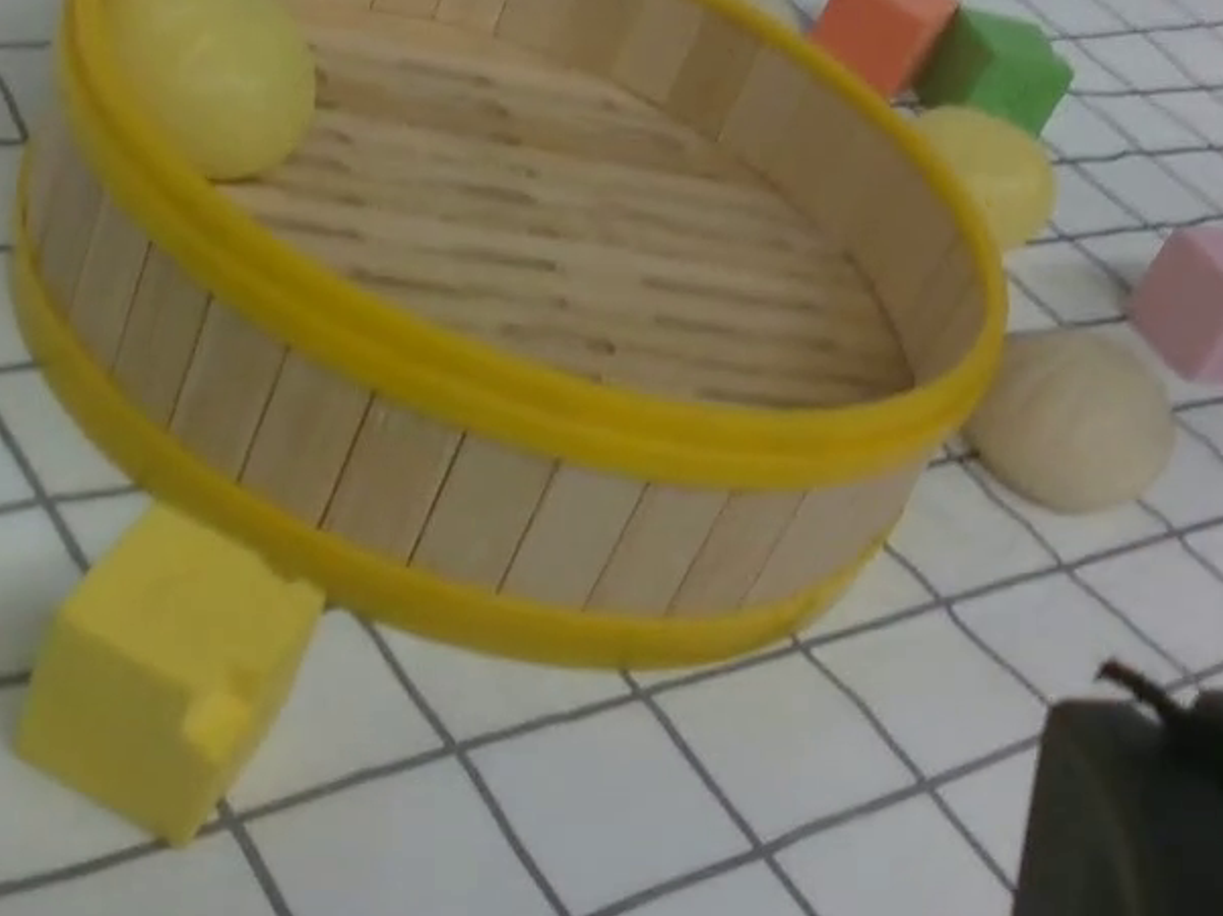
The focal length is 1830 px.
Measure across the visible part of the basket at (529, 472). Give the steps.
Actual span ≈ 18.8 cm
Edges: (58, 69), (916, 480)
Span in the image = √((916 − 58)² + (480 − 69)²) = 951 px
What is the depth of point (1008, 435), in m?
0.46
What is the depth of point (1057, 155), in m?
0.65
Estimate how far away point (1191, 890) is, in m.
0.09
